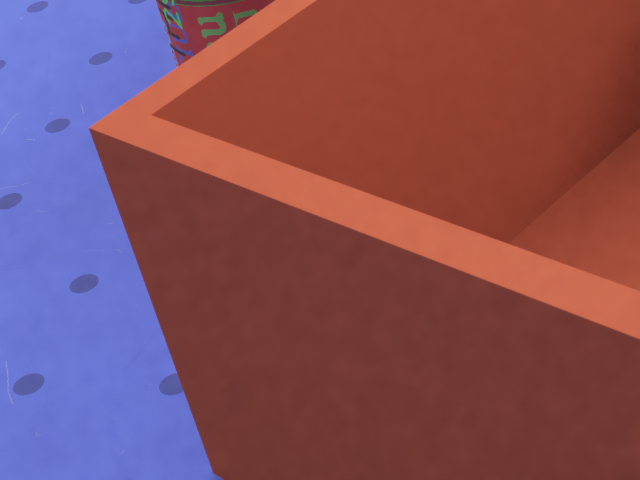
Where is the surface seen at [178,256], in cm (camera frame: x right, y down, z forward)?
(-3.5, 0.4, 41.2)

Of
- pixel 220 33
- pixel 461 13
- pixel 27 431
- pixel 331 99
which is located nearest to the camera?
pixel 331 99

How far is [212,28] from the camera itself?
0.579 metres

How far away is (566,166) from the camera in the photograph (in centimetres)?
53.8

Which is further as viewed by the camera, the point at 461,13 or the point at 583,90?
the point at 583,90

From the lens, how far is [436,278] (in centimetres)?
33.5

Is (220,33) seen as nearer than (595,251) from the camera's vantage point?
No

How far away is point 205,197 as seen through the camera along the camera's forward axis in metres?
0.384

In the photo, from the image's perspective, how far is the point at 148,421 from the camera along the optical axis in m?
0.500

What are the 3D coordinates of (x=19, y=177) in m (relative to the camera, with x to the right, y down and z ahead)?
(-0.116, -0.024, 0.635)

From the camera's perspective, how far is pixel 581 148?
1.774ft

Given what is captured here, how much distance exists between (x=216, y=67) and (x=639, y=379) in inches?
6.16

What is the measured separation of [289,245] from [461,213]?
0.145 metres

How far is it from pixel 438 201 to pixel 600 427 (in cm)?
17.9

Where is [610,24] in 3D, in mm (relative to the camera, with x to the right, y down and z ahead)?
(94, -70, 533)

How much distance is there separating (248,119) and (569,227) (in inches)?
5.55

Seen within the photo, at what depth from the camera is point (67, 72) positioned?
2.284 feet

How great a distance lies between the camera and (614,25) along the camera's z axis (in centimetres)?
53.4

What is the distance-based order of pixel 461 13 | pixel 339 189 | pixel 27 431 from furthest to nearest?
pixel 27 431 > pixel 461 13 > pixel 339 189

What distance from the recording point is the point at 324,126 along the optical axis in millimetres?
450

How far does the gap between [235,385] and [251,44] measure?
0.291 feet

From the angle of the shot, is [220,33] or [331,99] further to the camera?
[220,33]

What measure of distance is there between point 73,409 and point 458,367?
0.649ft
